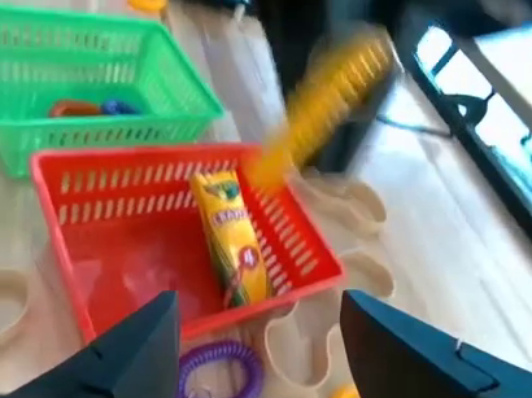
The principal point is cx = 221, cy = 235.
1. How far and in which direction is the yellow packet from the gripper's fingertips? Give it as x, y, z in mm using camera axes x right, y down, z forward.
-19, -46, 159
